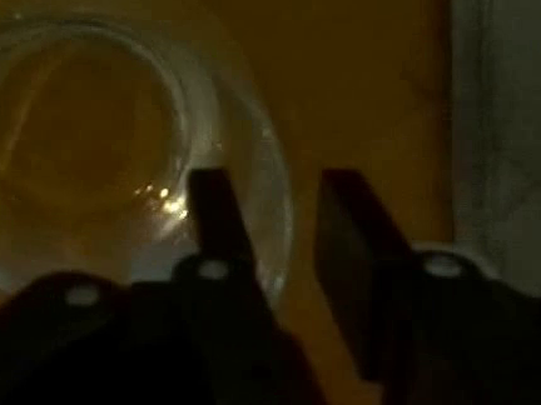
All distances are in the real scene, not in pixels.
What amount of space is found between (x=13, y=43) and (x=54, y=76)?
0.014m

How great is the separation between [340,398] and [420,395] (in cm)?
15.6

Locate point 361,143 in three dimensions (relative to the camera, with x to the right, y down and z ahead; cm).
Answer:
(2.5, -1.7, 26.5)

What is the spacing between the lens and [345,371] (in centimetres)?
28.1

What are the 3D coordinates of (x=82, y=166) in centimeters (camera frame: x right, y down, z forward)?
(-5.1, -1.0, 24.7)

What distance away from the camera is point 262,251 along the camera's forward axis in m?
0.262

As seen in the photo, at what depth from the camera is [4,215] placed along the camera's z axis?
9.71 inches

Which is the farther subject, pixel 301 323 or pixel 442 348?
pixel 301 323

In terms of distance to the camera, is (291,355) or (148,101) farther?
(148,101)

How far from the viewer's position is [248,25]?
25.0 centimetres

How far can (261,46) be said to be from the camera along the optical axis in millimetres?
252

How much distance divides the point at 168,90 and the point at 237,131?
23 millimetres

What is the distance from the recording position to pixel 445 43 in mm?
262

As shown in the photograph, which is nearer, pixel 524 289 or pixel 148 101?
pixel 148 101

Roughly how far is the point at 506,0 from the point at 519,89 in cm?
2.4

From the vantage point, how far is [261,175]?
25.8 centimetres

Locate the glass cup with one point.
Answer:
(61,153)

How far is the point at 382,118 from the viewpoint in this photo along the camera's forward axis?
264mm
